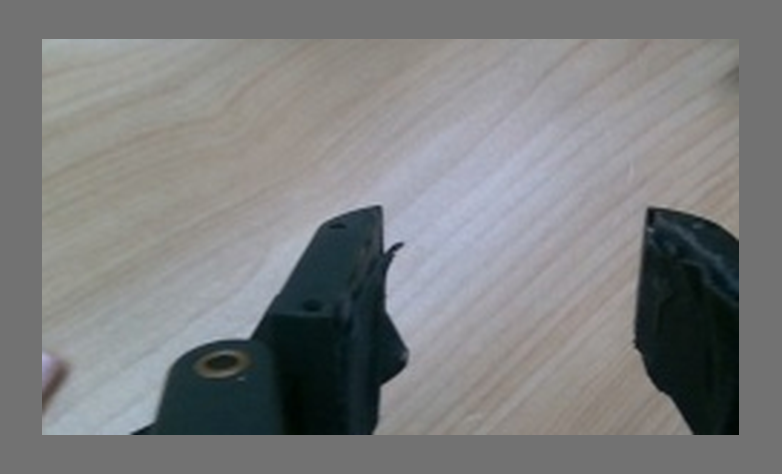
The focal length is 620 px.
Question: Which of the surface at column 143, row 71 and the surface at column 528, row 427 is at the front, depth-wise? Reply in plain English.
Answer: Weighing the surface at column 143, row 71 against the surface at column 528, row 427 for camera distance, the nearer is the surface at column 528, row 427.

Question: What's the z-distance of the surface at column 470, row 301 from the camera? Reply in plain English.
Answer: The surface at column 470, row 301 appears at a camera distance of 18 cm.

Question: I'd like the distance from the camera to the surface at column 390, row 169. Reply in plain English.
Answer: The surface at column 390, row 169 sits 20 cm from the camera.

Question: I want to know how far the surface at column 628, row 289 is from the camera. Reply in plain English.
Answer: The camera's distance to the surface at column 628, row 289 comes out to 19 cm.

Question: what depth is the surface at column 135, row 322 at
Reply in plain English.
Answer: The surface at column 135, row 322 sits 17 cm from the camera.

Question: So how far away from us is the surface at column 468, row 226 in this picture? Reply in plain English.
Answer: The distance between the lens and the surface at column 468, row 226 is 19 cm.

